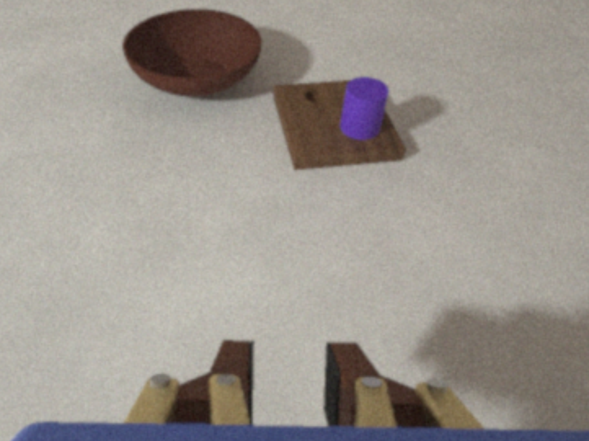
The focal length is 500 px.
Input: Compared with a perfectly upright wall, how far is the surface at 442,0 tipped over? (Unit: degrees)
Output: 90 degrees
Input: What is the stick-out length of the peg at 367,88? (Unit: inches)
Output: 1.1 inches
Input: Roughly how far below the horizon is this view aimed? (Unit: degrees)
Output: 48 degrees
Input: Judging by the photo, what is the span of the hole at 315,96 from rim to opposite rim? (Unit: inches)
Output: 0.6 inches
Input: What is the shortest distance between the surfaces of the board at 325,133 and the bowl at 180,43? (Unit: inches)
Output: 0.7 inches
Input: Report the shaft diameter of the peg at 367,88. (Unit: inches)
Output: 1.0 inches
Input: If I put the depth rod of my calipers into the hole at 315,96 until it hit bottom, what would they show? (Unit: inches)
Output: 0.2 inches
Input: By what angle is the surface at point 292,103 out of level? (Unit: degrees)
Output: 0 degrees
